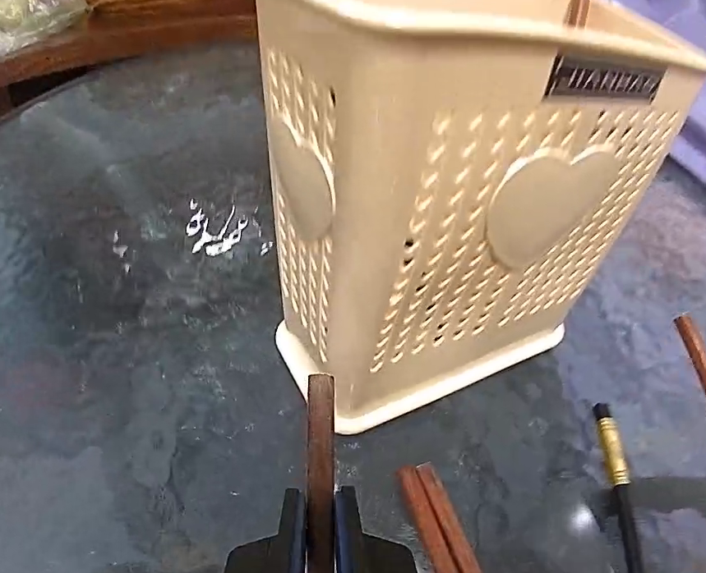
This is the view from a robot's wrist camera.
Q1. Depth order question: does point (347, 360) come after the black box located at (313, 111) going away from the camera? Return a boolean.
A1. Not visible

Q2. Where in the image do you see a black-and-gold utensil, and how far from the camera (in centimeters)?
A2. (620, 501), 18.1 centimetres

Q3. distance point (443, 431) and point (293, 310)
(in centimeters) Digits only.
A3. 7.9

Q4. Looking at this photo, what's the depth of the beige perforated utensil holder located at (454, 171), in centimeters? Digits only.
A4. 11.4

